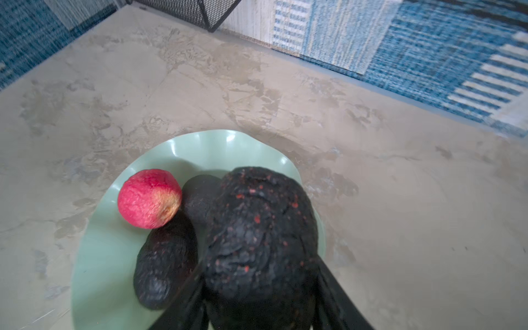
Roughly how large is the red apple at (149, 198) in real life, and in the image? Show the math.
Actual size ~ 5.4 cm
Endpoints: (131, 176), (168, 221)
Size in pixels = sqrt((168 - 131)**2 + (221 - 176)**2) = 58 px
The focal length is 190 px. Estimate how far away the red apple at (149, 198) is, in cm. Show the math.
Depth = focal length * actual size / size in pixels = 190 * 5.4 / 58 = 17.7 cm
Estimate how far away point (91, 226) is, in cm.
17.7
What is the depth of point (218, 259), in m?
0.070
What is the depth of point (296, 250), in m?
0.071
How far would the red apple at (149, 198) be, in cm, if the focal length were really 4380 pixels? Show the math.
Depth = focal length * actual size / size in pixels = 4380 * 5.4 / 58 = 407.8 cm
